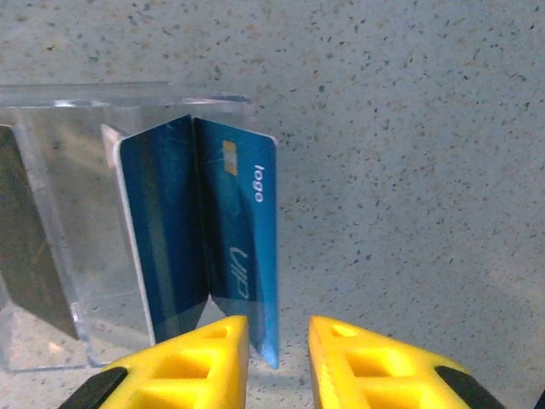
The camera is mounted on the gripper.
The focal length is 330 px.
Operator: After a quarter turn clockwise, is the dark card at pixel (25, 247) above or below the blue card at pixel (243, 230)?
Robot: above
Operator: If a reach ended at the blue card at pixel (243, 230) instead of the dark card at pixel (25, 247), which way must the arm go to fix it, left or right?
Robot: left
